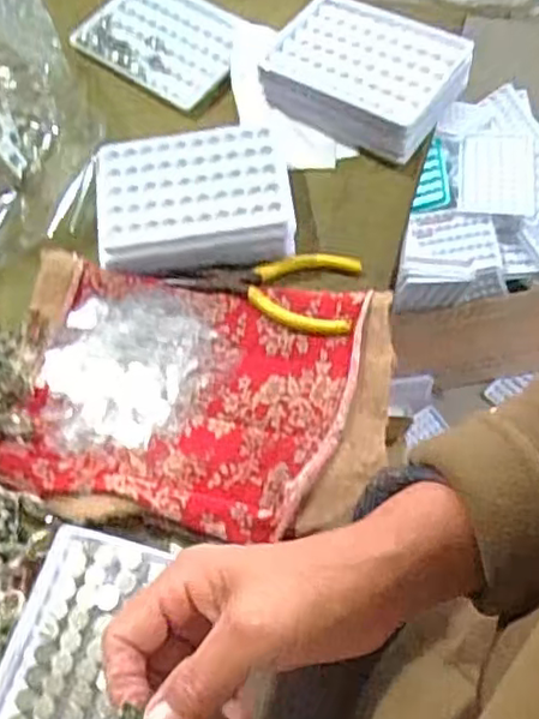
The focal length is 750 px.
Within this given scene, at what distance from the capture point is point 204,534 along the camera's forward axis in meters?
0.419

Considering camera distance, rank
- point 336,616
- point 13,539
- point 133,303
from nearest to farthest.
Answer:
1. point 336,616
2. point 13,539
3. point 133,303

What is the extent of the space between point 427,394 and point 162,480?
82.4 cm

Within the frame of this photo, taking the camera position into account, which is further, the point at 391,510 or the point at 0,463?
the point at 0,463

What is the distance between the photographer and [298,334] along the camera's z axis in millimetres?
468

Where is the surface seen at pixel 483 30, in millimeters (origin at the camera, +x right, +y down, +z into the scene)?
(423, -647, 1532)

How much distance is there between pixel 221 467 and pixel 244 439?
0.022m

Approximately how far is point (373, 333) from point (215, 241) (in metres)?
0.119

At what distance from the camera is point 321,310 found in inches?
18.74

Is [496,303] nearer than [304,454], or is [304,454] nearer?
[304,454]

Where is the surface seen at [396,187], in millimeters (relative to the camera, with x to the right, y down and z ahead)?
(90, -120, 539)

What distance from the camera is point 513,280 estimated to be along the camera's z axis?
964 millimetres

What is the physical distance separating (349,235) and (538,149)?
1.895 feet

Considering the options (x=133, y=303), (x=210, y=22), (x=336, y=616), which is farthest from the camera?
(x=210, y=22)

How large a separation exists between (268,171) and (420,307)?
48.7 cm

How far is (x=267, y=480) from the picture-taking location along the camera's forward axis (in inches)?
16.74

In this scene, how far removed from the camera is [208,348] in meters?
0.470

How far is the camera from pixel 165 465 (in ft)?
1.423

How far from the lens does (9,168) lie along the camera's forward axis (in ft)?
1.795

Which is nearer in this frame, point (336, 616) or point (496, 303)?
point (336, 616)

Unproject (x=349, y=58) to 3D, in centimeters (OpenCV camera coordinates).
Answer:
(5.7, -21.0, 54.2)

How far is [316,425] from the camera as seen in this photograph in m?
0.439

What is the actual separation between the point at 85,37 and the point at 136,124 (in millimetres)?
88
